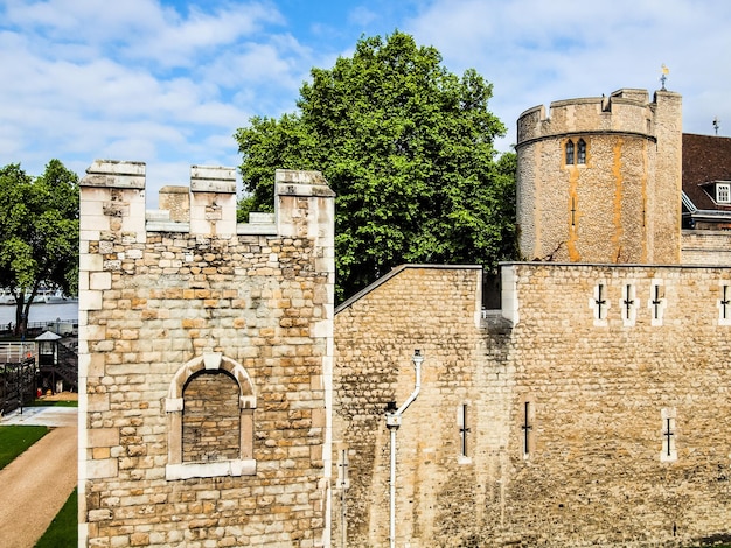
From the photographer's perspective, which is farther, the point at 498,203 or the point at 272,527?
the point at 498,203

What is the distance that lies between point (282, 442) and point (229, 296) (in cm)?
239

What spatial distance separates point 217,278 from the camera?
8867 mm

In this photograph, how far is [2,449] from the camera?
60.6ft

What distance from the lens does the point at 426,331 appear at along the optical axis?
12.1 m

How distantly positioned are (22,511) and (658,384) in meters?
15.3

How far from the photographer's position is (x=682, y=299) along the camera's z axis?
1341 cm

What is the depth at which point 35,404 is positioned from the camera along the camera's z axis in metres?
25.6

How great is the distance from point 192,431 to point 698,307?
1141cm

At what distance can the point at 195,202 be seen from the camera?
8727 millimetres

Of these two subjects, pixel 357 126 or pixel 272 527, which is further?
pixel 357 126

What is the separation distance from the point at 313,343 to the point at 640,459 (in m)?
8.54

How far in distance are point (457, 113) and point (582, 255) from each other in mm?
7461

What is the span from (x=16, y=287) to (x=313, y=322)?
3768 cm

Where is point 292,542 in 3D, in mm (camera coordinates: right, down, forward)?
(-1128, 4160, 9078)

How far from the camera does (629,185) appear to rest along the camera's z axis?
16797mm

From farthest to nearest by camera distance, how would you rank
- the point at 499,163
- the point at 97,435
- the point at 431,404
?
the point at 499,163 → the point at 431,404 → the point at 97,435

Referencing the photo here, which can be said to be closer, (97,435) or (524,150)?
(97,435)

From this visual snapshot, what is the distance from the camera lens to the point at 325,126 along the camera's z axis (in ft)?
68.3

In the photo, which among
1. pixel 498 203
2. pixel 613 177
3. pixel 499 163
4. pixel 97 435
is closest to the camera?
pixel 97 435

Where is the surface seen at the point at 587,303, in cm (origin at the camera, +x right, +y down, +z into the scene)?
(490, 66, 1293)

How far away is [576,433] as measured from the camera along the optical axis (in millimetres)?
12758

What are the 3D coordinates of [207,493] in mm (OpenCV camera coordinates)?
(-2370, 3297, 8797)
